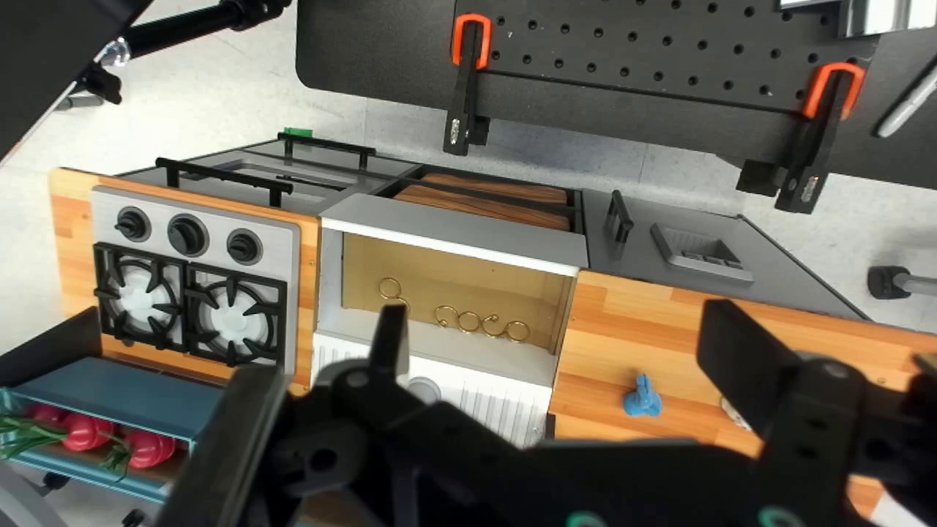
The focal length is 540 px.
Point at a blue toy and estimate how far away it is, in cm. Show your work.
Location: (642, 401)
Endpoints: (643, 374), (643, 414)
Span in the image = 414 - 374 = 40 px
Real span: about 4.9 cm
Distance from the camera = focal length * real span / span in the image = 540 * 4.9 / 40 = 66.2 cm
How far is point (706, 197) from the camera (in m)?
1.13
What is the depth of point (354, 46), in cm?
51.2
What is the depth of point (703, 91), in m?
0.44
